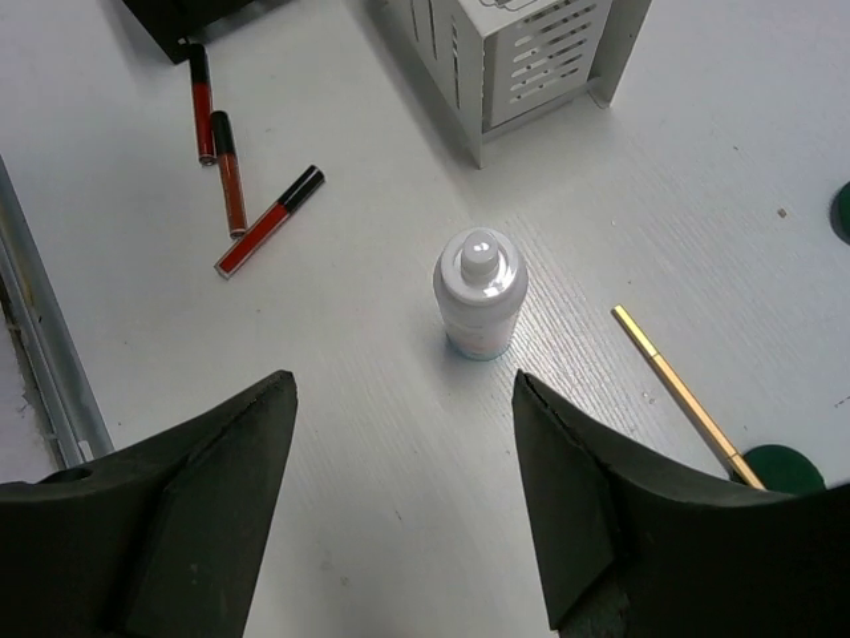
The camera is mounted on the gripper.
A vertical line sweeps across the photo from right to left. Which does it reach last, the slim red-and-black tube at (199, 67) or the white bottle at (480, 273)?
The slim red-and-black tube
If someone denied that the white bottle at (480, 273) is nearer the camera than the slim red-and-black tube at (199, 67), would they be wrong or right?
Wrong
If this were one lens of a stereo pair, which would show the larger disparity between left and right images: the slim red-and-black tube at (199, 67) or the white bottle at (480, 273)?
The white bottle
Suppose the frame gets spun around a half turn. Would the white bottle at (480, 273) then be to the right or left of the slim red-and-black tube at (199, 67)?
Left
